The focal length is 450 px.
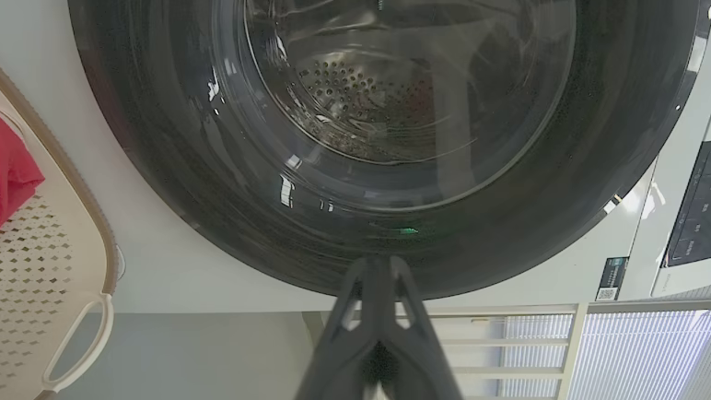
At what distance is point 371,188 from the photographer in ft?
1.61

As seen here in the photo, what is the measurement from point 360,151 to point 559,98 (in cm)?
19.7

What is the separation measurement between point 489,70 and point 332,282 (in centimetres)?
26.1

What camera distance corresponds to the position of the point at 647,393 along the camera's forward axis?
81.36 inches

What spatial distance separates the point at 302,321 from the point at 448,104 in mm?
1479

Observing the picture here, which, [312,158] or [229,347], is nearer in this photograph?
[312,158]

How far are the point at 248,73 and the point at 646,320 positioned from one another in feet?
6.62

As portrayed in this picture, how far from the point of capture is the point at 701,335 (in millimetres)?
1829

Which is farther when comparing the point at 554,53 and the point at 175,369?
the point at 175,369

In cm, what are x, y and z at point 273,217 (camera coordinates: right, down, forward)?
(-8.2, 1.9, 46.7)

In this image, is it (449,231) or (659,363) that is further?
(659,363)

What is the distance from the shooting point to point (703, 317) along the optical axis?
177.6cm

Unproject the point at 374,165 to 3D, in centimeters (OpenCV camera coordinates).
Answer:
(2.2, -3.5, 47.9)

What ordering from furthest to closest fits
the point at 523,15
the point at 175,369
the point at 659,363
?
the point at 659,363
the point at 175,369
the point at 523,15

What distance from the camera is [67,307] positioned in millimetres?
499

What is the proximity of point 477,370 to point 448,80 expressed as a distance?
1.90m

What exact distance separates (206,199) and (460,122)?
260 millimetres

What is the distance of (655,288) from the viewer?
507 millimetres

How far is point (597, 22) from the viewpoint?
350 mm

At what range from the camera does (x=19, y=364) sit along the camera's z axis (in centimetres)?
44.3

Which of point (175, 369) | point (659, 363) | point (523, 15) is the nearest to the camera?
point (523, 15)

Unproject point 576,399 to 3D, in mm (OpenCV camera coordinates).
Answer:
(1120, 1008, 2131)

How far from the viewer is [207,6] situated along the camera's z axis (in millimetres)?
409
